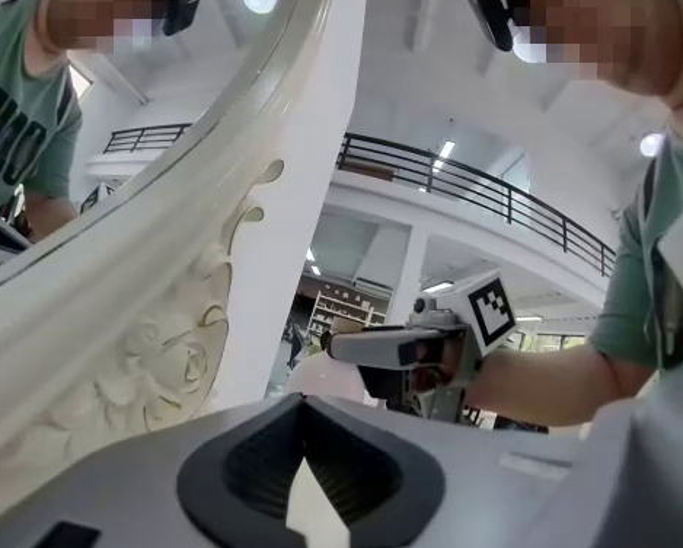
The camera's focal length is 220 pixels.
<question>Is the point seen at (329, 373) in excess of 14 centimetres from the lens? Return a boolean.</question>
<answer>True</answer>
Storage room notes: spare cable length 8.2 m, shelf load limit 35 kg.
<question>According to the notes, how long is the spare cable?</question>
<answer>The spare cable is 8.2 m long.</answer>
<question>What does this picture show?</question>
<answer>It shows a person in a green short-sleeved top holding a gripper device with a black-and-white marker on it, beside a mirror with an ornate cream frame, in a bright room with an upper railing.</answer>
<question>Distance of the spot at (109, 312) from the lens?</question>
<answer>7.0 centimetres</answer>
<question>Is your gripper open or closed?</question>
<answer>I can't tell for sure from this view whether it is open or closed.</answer>
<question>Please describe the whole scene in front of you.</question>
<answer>A mirror with a carved, cream-coloured frame fills the left side and reflects a person in a green top. On the right, that person, whose face is blurred out, holds a device with a black-and-white square marker. Behind them is a white, high-ceilinged room with a black-railed upper level, ceiling lights and shelves.</answer>
<question>Roughly how far is the point seen at (329, 373) from the spot at (109, 312) in the actual scene?</question>
<answer>17.8 centimetres</answer>
